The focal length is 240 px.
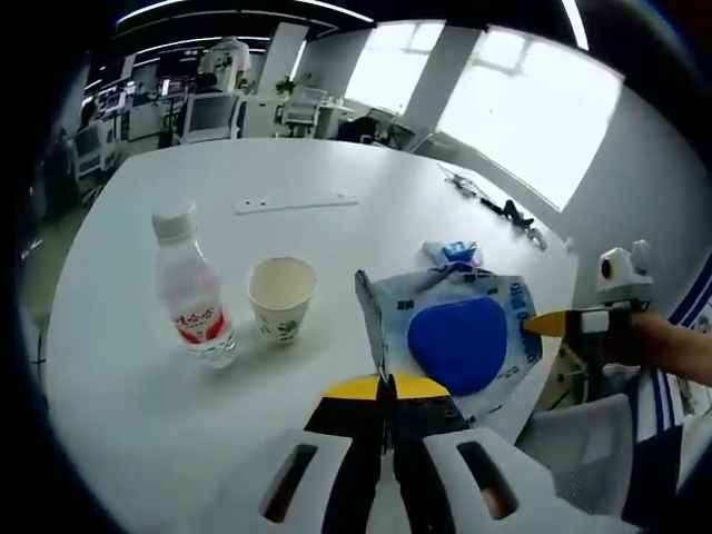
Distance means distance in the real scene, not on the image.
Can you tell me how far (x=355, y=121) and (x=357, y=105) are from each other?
1336mm

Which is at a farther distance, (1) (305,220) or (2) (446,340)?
(1) (305,220)

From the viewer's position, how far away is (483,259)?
0.564m

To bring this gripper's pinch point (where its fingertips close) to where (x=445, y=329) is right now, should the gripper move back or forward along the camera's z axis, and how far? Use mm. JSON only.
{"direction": "forward", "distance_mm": 38}

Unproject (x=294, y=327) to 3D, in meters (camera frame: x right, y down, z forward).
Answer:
(-0.088, 0.054, 0.228)

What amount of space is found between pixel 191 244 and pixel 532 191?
2419mm

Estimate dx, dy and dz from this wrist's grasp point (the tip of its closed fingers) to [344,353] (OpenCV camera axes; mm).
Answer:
(-39, 42, 143)

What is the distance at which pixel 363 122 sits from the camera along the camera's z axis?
220.0 cm

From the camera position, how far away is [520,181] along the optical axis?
1854mm

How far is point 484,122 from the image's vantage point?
195.7cm

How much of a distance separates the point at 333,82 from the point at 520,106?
3.626 m

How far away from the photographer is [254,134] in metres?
2.255

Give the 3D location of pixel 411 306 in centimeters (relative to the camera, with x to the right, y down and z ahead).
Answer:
(2.1, 2.1, 15.7)

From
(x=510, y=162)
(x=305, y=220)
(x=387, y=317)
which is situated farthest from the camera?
(x=510, y=162)

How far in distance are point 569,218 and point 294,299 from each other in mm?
2295

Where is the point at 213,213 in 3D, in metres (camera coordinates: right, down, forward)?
(-0.320, -0.119, 0.359)

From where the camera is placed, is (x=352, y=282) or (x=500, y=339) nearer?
(x=500, y=339)

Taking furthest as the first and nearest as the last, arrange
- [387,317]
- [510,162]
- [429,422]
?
[510,162], [387,317], [429,422]

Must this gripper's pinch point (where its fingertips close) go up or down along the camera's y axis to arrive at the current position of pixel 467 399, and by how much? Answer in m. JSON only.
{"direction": "down", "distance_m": 0.051}

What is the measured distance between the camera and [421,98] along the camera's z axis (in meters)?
2.369

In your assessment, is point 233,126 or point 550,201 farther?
point 550,201

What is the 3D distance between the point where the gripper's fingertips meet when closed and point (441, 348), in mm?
56

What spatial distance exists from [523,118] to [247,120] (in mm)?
3071

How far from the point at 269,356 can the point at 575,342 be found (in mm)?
325

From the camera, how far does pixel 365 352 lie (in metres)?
0.278

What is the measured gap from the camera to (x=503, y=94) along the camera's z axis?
5.445 ft

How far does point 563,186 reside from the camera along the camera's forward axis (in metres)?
1.555
